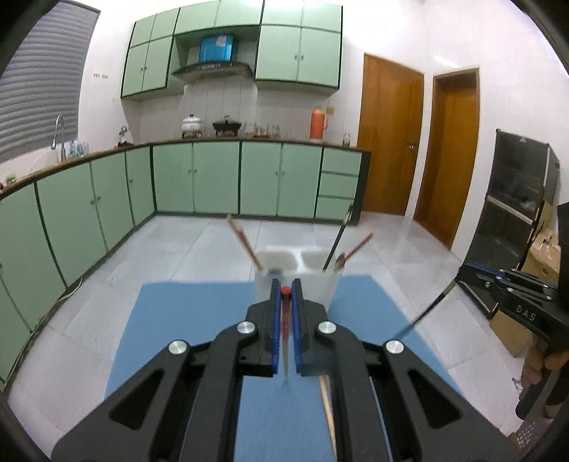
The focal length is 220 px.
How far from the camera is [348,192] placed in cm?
204.4

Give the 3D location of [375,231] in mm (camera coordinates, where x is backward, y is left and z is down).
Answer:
(-2134, -930, -18)

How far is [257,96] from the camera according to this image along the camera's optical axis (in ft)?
6.870

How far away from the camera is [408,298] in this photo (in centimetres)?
121.0

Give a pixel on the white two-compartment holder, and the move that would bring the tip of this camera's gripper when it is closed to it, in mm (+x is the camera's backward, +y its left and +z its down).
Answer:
[330,288], offset (-235, -78, 60)

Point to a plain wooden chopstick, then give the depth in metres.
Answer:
(325, 398), 0.246 metres

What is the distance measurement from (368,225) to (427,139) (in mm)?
1451

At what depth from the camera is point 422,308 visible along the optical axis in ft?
3.670

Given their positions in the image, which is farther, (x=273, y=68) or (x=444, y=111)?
(x=444, y=111)

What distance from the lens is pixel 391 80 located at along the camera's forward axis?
198.3 cm

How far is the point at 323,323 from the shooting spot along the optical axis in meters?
0.081

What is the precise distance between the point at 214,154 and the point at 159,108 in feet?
4.038

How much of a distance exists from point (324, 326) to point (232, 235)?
1.792 m

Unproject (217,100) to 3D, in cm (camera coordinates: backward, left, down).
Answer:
(-208.4, 77.9, -152.6)

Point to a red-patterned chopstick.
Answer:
(285, 341)

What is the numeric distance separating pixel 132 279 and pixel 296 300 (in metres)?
1.463

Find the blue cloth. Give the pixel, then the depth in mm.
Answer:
(177, 319), 359 mm

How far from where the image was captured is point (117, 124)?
5.458 ft

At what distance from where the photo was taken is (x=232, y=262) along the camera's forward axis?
57.57 inches

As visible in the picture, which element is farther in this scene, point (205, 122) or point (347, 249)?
point (205, 122)

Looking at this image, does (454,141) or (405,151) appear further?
(405,151)
